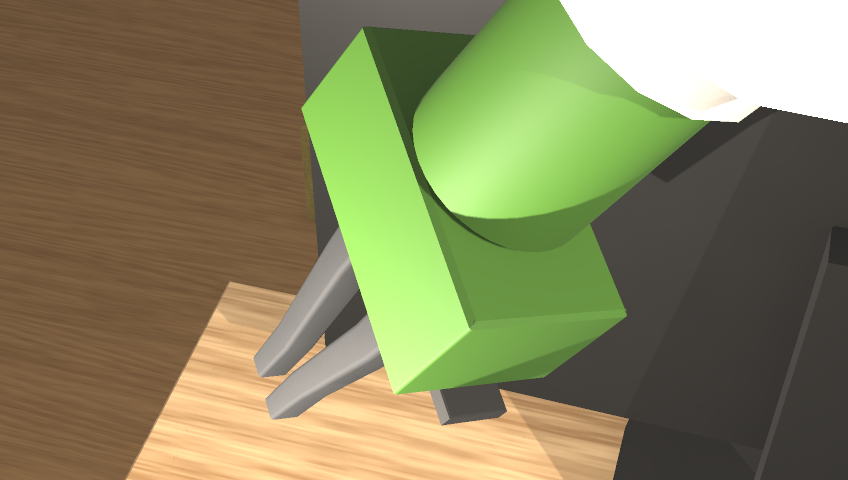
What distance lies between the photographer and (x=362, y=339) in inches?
17.17

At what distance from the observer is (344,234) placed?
1.322 feet

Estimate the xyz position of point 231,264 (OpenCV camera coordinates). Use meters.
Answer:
(-0.308, 0.039, 2.094)

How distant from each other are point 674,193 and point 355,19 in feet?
0.585

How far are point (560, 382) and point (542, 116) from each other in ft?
1.500

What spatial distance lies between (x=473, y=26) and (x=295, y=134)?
1.731m

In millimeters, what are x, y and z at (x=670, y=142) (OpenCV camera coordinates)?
(63, -25, 334)

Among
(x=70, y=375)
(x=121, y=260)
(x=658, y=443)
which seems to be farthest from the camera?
(x=121, y=260)

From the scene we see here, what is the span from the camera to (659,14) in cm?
27.3

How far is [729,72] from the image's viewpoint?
27.8cm

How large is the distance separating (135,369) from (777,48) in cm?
175.7

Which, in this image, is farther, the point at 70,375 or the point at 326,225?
the point at 70,375

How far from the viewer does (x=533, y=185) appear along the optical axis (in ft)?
1.138

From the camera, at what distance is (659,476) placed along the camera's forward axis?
2.797 feet

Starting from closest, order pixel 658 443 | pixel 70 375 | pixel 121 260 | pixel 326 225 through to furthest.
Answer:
1. pixel 326 225
2. pixel 658 443
3. pixel 70 375
4. pixel 121 260

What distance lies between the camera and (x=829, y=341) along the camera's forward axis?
2.127ft

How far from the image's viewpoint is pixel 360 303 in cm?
77.4

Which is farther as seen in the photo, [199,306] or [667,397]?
[199,306]

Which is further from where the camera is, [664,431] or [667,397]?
[664,431]

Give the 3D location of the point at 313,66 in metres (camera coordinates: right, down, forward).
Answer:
(-0.056, -0.087, 0.659)

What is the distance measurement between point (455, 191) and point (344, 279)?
4.01 inches

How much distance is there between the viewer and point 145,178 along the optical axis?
223.9cm

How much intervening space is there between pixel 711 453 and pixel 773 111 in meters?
0.336
